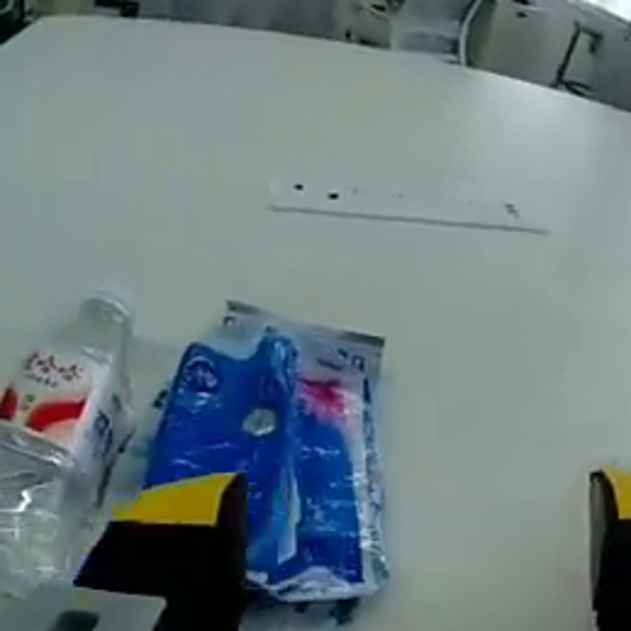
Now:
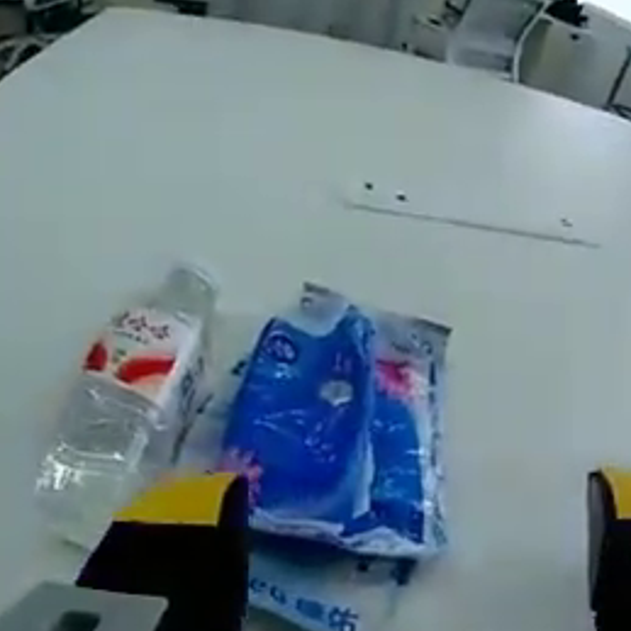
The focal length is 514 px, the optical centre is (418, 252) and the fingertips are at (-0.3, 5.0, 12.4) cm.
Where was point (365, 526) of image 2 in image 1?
[295, 569]
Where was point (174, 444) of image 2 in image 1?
[98, 487]
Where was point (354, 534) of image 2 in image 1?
[282, 580]
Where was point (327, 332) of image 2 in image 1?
[250, 355]
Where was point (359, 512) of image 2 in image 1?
[286, 556]
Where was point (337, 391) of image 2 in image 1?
[260, 420]
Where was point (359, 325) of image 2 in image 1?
[279, 347]
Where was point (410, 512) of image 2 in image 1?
[346, 547]
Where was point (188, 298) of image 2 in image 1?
[100, 331]
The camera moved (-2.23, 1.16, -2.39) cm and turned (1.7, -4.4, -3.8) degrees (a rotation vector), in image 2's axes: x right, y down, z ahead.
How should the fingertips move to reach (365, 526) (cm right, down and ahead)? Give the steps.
In image 1: (295, 569)
Lens distortion: too large to triangulate
Estimated depth: about 19.9 cm
Right of the camera: about -2.3 cm
Down from the camera: about 11.9 cm
Offset = (right, down, depth) - fingertips = (-2.3, 11.9, 19.9) - (-0.3, 5.0, 12.4) = (-2.0, 6.9, 7.5) cm
Between the fingers? no
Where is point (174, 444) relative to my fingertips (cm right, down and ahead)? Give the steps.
In image 1: (98, 487)
Lens distortion: too large to triangulate
Estimated depth: about 21.1 cm
Right of the camera: about -11.6 cm
Down from the camera: about 9.1 cm
Offset = (right, down, depth) - fingertips = (-11.6, 9.1, 21.1) - (-0.3, 5.0, 12.4) = (-11.3, 4.1, 8.7) cm
Between the fingers? no
